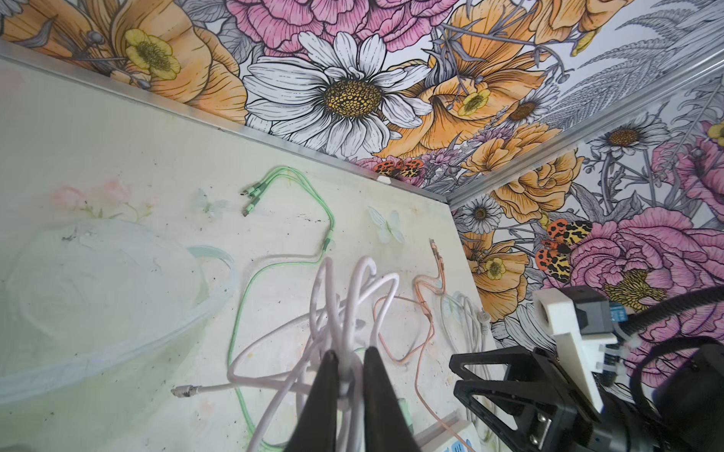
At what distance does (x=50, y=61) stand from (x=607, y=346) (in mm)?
656

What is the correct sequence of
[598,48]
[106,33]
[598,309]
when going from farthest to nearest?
[598,48]
[106,33]
[598,309]

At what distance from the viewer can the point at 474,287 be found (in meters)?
0.760

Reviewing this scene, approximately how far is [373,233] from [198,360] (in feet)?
1.182

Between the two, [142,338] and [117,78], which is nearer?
[142,338]

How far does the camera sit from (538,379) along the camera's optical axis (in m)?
0.255

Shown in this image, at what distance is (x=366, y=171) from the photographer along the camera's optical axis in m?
0.648

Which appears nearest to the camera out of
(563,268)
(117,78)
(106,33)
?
(106,33)

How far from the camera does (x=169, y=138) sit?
1.107 ft

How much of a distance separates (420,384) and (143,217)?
0.491m

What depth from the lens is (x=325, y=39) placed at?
352mm

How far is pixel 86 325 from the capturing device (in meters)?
0.228

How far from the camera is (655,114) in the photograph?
59.8 centimetres

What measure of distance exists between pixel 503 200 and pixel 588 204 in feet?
0.646

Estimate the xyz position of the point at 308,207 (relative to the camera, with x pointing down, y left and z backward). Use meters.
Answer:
(-0.032, 0.098, -0.456)

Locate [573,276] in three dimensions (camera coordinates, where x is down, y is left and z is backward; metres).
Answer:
(0.118, -0.534, -0.678)

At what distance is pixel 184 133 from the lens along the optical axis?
0.354 meters

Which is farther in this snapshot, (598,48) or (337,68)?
(598,48)

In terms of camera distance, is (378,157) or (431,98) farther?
(378,157)

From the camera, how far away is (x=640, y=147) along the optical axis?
0.611 m

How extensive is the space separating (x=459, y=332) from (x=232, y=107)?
2.122 feet

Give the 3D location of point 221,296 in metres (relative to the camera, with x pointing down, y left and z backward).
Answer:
(0.080, 0.173, -0.312)

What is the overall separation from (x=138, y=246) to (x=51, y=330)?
0.091 m
